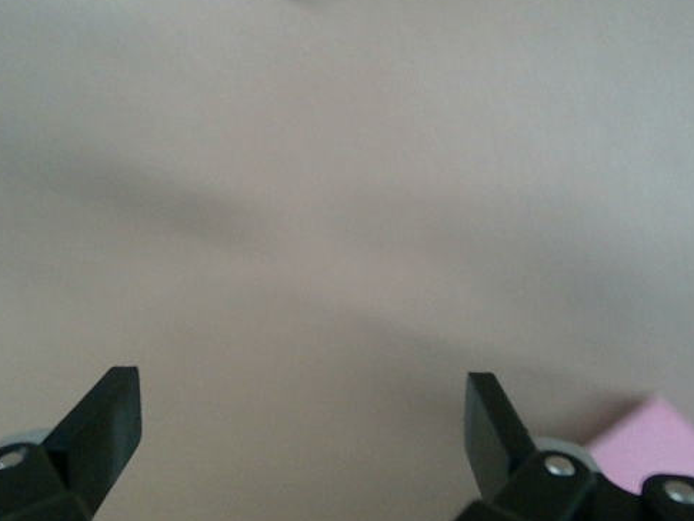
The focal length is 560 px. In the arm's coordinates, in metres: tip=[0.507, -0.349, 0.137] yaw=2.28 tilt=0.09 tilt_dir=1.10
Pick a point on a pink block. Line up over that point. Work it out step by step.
Pink block: pixel (653, 441)
Going straight down, the gripper lands at: (310, 257)
Error right in the picture ≈ 0.190 m
Error up in the picture ≈ -0.107 m
Picture right, in the arm's axes = (cos(yaw), sin(yaw)) = (cos(2.28), sin(2.28)) = (-0.651, 0.759)
Picture up, in the arm's axes = (-sin(yaw), cos(yaw)) = (-0.759, -0.651)
Move = error right · picture right + error up · picture up = 0.190 · (-0.651, 0.759) + (-0.107) · (-0.759, -0.651) = (-0.042, 0.214) m
Goal = tip + move = (0.507, -0.349) + (-0.042, 0.214) = (0.465, -0.135) m
Length of the move = √((-0.042)² + 0.214²) = 0.218 m
Lined up before moving (within 0.02 m)? 0.218 ≥ 0.02, so no
